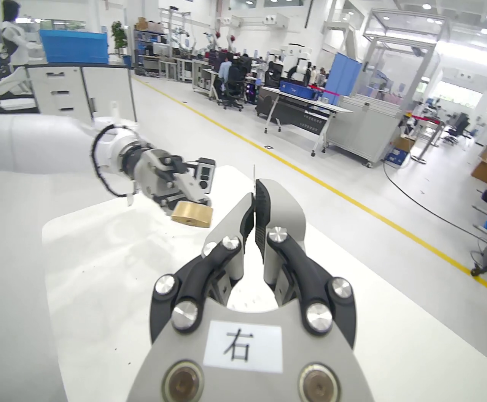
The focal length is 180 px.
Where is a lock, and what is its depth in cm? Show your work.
Position in the image: (191, 215)
Opposite edges: (174, 209), (211, 218)
Apparent span = sqrt((211 - 174)^2 + (218 - 209)^2) = 38 px
True span ≈ 4.5 cm
Distance from the camera = focal length * true span / apparent span = 180 * 4.5 / 38 = 21.3 cm
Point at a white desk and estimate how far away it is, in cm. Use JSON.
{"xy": [385, 325], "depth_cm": 33.9}
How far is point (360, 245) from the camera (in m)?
1.510
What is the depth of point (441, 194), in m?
2.437
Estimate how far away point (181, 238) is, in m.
0.448
